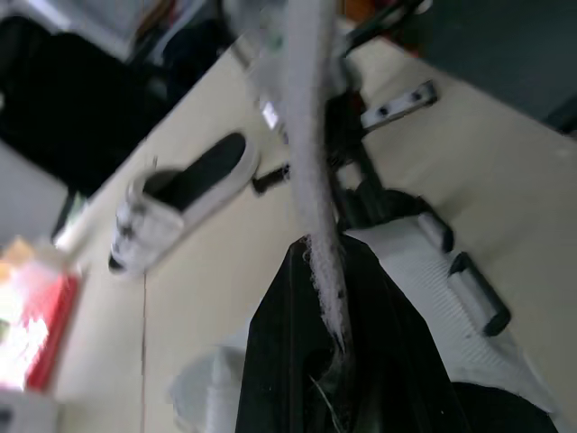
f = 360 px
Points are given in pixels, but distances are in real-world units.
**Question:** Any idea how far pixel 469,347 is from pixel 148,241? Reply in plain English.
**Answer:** Taking depth into account, pixel 469,347 and pixel 148,241 are 34.6 cm apart.

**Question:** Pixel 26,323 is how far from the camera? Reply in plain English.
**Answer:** The camera is separated from pixel 26,323 by 51.1 cm.

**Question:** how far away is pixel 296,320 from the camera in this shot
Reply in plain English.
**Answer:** The estimated depth of pixel 296,320 from the camera is 6.2 cm.

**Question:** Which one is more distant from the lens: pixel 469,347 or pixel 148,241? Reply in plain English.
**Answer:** Of pixel 469,347 and pixel 148,241, the camera is farther from pixel 148,241.

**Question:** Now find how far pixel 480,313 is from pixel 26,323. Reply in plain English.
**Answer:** The distance of pixel 26,323 from pixel 480,313 is about 59.7 cm.

